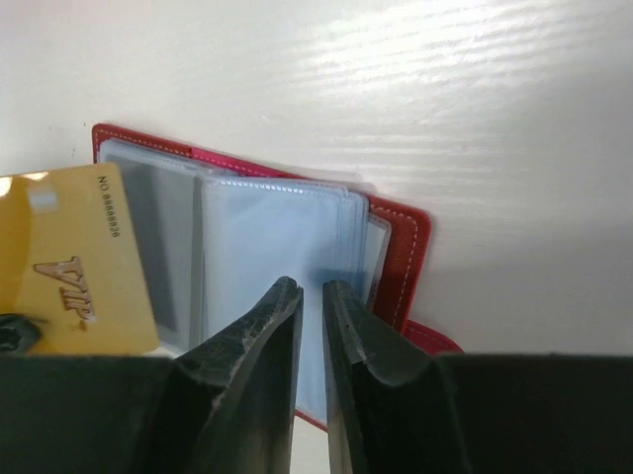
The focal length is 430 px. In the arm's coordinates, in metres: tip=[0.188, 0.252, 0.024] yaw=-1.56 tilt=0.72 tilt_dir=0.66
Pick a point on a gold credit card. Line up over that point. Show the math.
Gold credit card: pixel (45, 219)
Going straight down, the gripper lands at: (324, 277)
Offset right in the picture ≈ -0.100 m
Offset up in the picture ≈ 0.018 m
Picture right, in the arm's axes = (cos(yaw), sin(yaw)) = (cos(-1.56), sin(-1.56)) = (0.011, -1.000)
Picture up, in the arm's axes = (-sin(yaw), cos(yaw)) = (1.000, 0.011)
Move = offset right × picture right + offset up × picture up = -0.100 × (0.011, -1.000) + 0.018 × (1.000, 0.011) = (0.017, 0.100) m
Target = tip + move = (0.188, 0.252) + (0.017, 0.100) = (0.205, 0.352) m
Distance to move = √(0.017² + 0.100²) = 0.101 m
Already lined up (within 0.02 m)? 0.101 ≥ 0.02, so no
